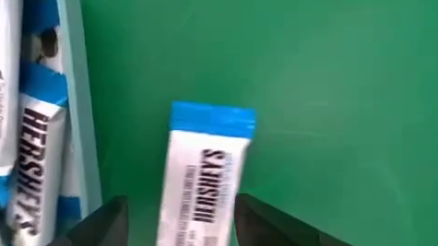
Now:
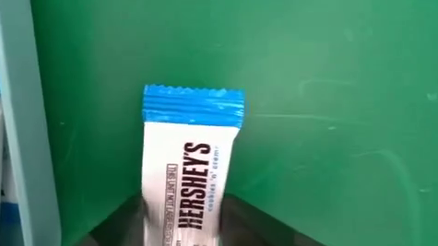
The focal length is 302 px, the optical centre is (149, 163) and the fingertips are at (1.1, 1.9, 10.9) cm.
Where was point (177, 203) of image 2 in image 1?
[193, 199]
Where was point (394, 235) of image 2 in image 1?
[386, 234]
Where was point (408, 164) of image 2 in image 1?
[396, 173]
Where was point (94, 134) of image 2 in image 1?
[130, 140]
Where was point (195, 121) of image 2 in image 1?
[214, 132]
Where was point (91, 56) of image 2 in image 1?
[132, 78]
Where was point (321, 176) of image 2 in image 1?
[321, 182]
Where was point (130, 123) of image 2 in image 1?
[160, 132]
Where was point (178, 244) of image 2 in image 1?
[192, 235]
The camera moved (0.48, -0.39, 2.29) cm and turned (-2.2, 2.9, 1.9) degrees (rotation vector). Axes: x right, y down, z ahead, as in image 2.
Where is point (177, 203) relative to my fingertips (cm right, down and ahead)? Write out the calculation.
In image 1: (193, 199)
Lens distortion: small
Corrected for the turn = (193, 199) rotated by (2.2, -2.9, -1.9) degrees = (178, 186)
Disparity in y = 186 − 203 = -17 px
Pixels from centre = 186 − 163 = 23 px
Depth = (focal length × move down − pixels from centre × move ahead) / disparity = (302 × (-0.39) − 23 × 2.29) / (-17) = (-117.78 − 52.67) / (-17) = -170.45 / (-17) = 10.0 cm
Right of the camera = (x − centre x) × depth / focal length = (177 − 149) × 10.0 / 302 = 0.9 cm
Down from the camera = (y − centre y) × depth / focal length = (203 − 163) × 10.0 / 302 = 1.3 cm
Offset = (right, down, depth) − fingertips = (0.9, 1.3, 10.0) − (1.1, 1.9, 10.9) = (-0.2, -0.6, -0.9) cm
Between the fingers? yes
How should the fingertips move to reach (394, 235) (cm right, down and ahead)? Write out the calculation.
In image 1: (386, 234)
Lens distortion: small
Corrected for the turn = (386, 234) rotated by (2.2, -2.9, -1.9) degrees = (362, 212)
Disparity in x = 362 − 394 = -32 px
Pixels from centre = 362 − 149 = 213 px
Depth = (focal length × move right − pixels from centre × move ahead) / disparity = (302 × 0.48 − 213 × 2.29) / (-32) = (144.96 − 487.77) / (-32) = -342.81 / (-32) = 10.7 cm
Right of the camera = (x − centre x) × depth / focal length = (394 − 149) × 10.7 / 302 = 8.7 cm
Down from the camera = (y − centre y) × depth / focal length = (235 − 163) × 10.7 / 302 = 2.6 cm
Offset = (right, down, depth) − fingertips = (8.7, 2.6, 10.7) − (1.1, 1.9, 10.9) = (7.6, 0.7, -0.2) cm
Between the fingers? no
